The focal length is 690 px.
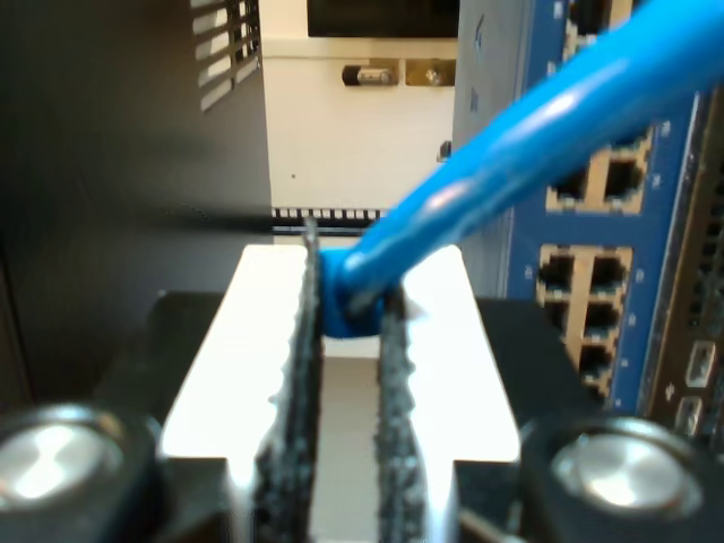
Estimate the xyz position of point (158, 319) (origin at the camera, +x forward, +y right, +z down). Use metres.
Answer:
(0.090, -0.027, 0.007)

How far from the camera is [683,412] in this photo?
0.22 m

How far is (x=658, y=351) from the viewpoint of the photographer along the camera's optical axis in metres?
0.22

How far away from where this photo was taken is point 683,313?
21.0 centimetres

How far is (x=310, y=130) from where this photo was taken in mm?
2051

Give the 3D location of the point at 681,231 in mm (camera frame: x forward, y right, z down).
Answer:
(198, 89, -11)

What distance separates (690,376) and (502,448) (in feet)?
0.58

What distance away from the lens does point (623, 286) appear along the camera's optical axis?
0.21 m

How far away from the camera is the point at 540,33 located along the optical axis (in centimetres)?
18.8

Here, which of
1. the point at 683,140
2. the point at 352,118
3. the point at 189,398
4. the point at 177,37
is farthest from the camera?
the point at 352,118

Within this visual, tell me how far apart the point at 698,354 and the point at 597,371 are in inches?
1.19

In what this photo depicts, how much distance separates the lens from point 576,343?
8.56 inches

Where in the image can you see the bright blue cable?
(475, 188)

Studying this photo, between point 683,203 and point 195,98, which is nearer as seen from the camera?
point 683,203

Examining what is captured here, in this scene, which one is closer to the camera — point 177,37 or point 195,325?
point 195,325

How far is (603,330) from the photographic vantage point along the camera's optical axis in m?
0.22

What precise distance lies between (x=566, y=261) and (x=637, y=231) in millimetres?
22

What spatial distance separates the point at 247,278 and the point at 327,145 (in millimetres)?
2001
